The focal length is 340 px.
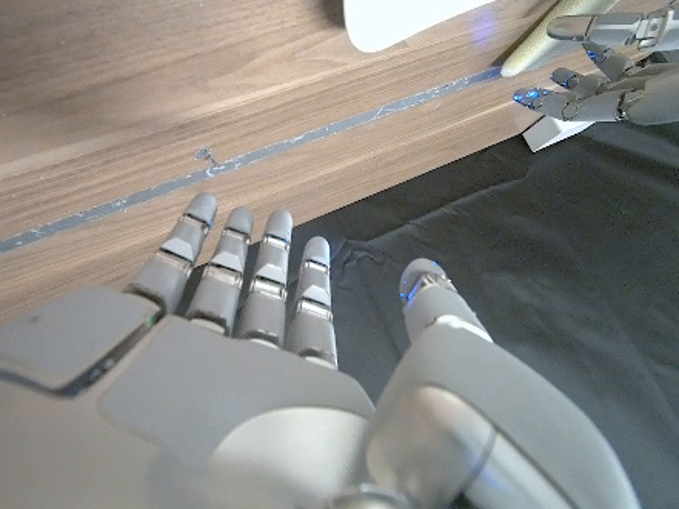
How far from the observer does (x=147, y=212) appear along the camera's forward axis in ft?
0.994

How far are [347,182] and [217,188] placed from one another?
0.225 metres

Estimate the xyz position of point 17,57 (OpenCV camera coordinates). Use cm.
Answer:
(-14.1, -8.0, 13.3)

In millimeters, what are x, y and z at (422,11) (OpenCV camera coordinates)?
(51, -144, 231)

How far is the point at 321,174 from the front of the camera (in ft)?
1.416

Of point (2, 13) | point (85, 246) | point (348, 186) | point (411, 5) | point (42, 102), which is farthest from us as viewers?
point (348, 186)

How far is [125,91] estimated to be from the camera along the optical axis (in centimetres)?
17.8

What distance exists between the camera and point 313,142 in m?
0.348

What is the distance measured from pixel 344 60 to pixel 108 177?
192mm

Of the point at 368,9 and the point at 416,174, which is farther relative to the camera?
the point at 416,174

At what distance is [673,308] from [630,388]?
183 millimetres

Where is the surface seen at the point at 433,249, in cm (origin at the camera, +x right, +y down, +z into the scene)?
(16.4, -0.7, 65.0)

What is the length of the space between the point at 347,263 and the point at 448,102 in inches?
10.70

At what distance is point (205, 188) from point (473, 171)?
575 mm

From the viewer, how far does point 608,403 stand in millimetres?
652

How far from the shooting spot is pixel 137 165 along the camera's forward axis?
238mm

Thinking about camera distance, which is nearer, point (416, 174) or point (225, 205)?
point (225, 205)

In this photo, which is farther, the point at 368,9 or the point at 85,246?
the point at 85,246

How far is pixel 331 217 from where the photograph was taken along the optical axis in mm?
612

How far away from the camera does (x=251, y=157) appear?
12.33 inches

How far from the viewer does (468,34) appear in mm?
317

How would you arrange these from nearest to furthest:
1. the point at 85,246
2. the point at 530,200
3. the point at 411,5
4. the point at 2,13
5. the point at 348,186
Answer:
the point at 2,13 < the point at 411,5 < the point at 85,246 < the point at 348,186 < the point at 530,200

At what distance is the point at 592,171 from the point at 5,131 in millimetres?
952
